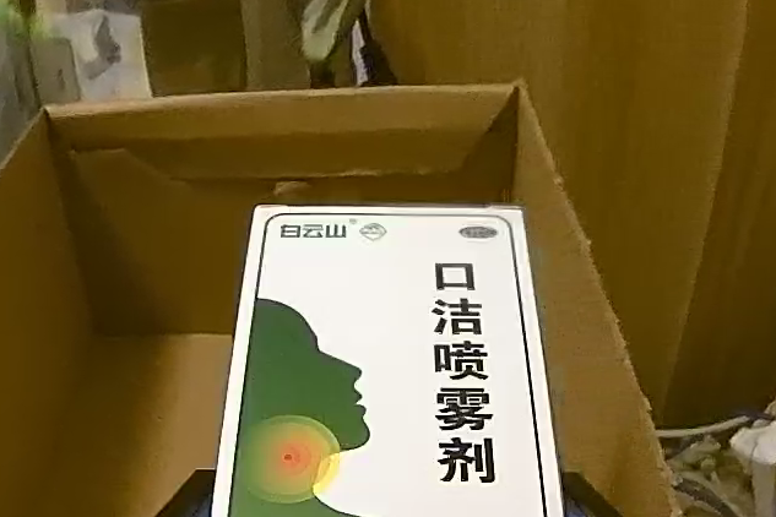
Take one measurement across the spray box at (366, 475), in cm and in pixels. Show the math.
Physical span ≈ 4.9 cm
Edges: (218, 465), (559, 490)
Span in the image = sqrt((559 - 218)^2 + (490 - 465)^2) = 342 px
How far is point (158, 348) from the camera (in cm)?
43.8
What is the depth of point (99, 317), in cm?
43.8
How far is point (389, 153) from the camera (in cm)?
38.8
